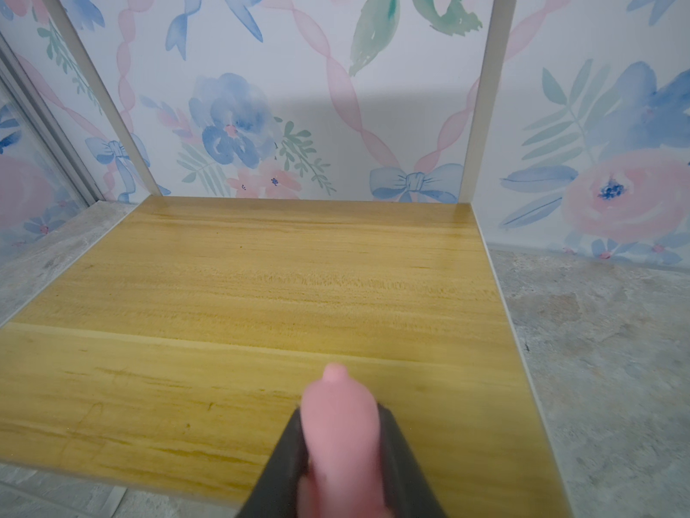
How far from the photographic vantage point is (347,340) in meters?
0.15

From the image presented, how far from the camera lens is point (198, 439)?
0.394 ft

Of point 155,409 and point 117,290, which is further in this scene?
point 117,290

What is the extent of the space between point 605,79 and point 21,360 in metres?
0.54

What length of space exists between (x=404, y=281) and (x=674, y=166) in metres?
0.42

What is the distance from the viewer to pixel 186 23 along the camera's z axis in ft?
1.29

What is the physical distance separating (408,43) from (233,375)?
382mm

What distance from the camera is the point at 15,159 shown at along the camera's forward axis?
523 mm

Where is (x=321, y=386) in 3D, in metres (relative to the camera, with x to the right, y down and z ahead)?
(-0.007, 0.036, 0.089)

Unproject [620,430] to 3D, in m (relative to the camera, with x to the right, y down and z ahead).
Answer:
(0.246, 0.143, 0.264)

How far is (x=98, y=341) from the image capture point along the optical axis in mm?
158

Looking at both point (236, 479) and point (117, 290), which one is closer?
point (236, 479)

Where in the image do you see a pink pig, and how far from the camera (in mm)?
(337, 426), 79 mm

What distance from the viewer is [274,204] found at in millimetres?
250

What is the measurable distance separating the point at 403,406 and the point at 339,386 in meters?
0.05

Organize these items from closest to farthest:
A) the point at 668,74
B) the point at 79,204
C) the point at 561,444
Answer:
1. the point at 561,444
2. the point at 668,74
3. the point at 79,204

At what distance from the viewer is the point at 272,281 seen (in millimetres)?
185

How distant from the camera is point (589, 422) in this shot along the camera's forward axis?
27.0 centimetres
